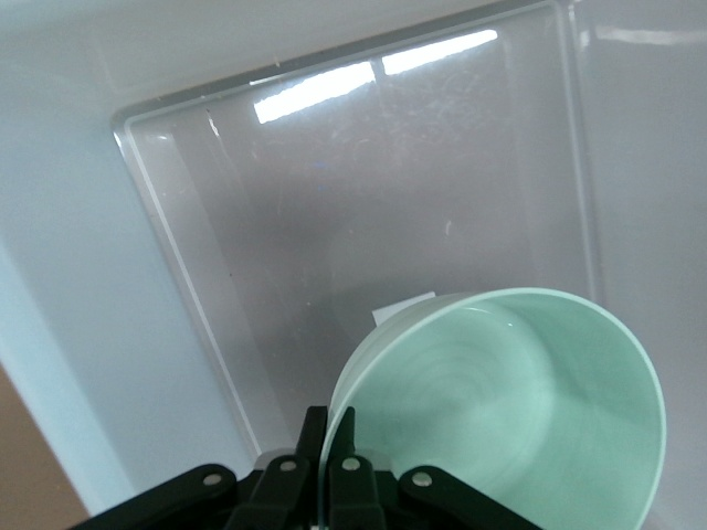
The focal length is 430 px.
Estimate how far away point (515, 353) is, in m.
0.204
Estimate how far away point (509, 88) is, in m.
0.205
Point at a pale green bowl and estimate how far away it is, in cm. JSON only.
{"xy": [521, 391], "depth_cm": 20.5}
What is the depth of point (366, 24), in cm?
19.3
